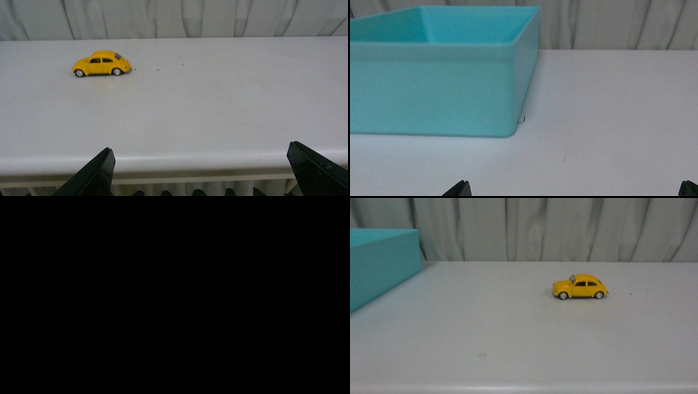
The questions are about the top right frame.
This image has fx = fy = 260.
Input: Along the direction of approach, how far does the teal box at 438,85 lie ahead of the tips?
[A] 19 centimetres
[B] 3 centimetres
[C] 5 centimetres
[D] 10 centimetres
Output: A
Input: Where is the teal box at 438,85 left-right relative to the gripper fingers, and how far?
[A] left 13 centimetres
[B] right 13 centimetres
Output: A
